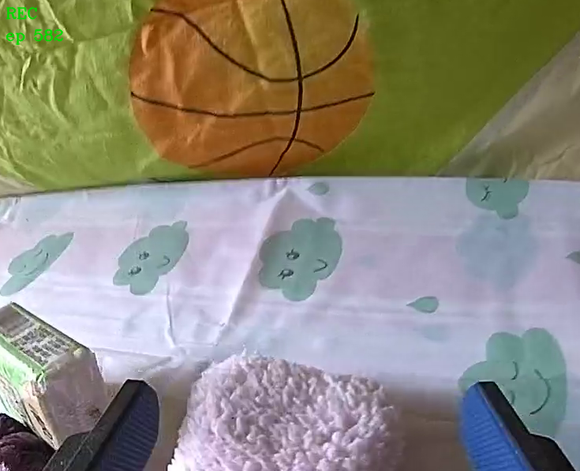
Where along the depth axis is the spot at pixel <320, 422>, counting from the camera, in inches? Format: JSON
{"answer_in": 5.5}

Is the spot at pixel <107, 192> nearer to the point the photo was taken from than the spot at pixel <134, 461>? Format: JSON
{"answer": false}

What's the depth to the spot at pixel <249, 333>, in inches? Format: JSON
{"answer_in": 8.6}

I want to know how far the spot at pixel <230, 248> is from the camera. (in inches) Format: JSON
{"answer_in": 10.9}

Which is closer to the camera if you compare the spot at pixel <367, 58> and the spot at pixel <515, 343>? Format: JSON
{"answer": "spot at pixel <515, 343>"}

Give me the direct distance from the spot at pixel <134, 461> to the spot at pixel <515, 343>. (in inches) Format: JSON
{"answer_in": 6.3}

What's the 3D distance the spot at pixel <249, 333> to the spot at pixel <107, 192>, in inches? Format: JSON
{"answer_in": 7.8}

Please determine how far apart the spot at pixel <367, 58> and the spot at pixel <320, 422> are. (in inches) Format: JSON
{"answer_in": 7.5}

